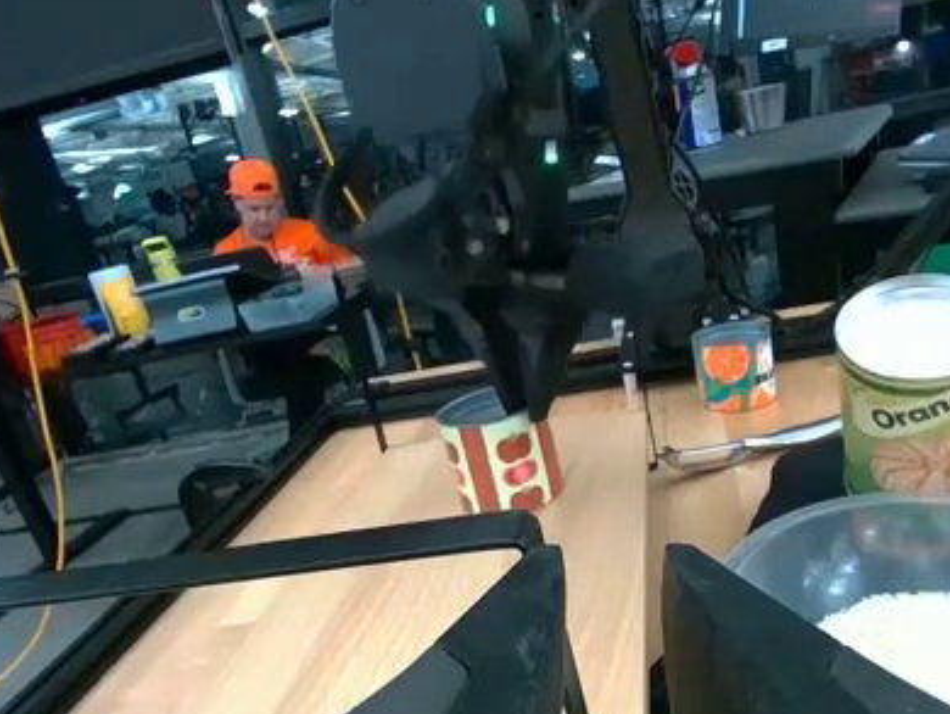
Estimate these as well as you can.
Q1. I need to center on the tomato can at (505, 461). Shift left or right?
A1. left

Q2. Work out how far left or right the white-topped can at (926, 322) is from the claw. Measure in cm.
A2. right 15.4

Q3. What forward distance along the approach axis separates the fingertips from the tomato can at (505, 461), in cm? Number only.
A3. 32.1

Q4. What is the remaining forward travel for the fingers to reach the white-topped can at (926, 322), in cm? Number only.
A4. 23.1

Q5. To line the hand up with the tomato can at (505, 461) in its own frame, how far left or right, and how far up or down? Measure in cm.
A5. left 2.9, down 11.1

